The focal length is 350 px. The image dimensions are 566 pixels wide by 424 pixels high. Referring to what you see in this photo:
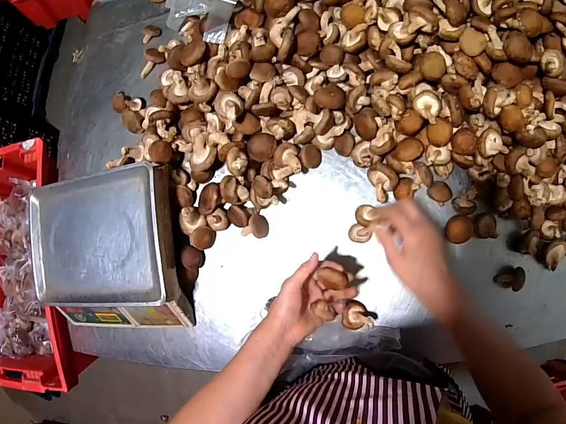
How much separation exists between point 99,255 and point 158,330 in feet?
0.652

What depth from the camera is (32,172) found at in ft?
2.749

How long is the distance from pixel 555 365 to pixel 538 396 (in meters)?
1.428

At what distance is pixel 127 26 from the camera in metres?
0.728

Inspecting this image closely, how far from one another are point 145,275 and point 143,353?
0.225m

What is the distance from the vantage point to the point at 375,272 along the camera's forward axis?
1.942 feet

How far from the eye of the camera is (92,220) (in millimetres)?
586

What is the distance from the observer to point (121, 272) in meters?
0.571

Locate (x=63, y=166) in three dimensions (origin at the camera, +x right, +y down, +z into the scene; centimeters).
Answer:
(-54.0, -11.0, 72.6)

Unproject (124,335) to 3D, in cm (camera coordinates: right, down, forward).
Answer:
(-35.1, 26.7, 67.1)

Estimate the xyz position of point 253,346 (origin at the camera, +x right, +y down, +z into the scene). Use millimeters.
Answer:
(-42, 184, 450)

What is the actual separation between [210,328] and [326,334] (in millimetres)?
240

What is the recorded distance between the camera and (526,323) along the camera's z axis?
21.14 inches

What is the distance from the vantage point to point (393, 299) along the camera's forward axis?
593 millimetres

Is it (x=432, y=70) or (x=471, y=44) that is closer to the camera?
(x=471, y=44)

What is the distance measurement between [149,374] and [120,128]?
128.0cm

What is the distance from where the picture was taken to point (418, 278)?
15.93 inches

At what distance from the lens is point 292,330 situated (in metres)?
0.464

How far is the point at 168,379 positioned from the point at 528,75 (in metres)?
1.789
